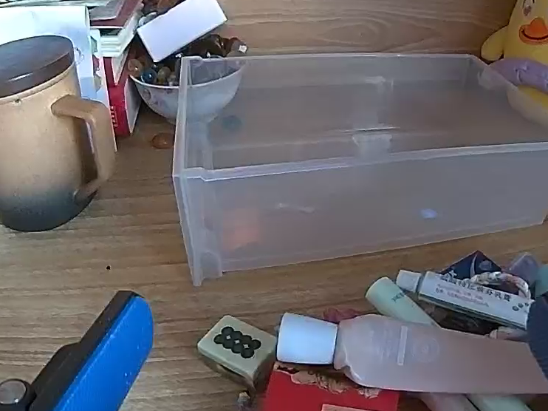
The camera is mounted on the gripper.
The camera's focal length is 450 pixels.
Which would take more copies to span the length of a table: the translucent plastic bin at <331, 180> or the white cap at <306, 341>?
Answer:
the white cap
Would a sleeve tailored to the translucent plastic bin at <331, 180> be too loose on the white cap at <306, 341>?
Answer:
yes
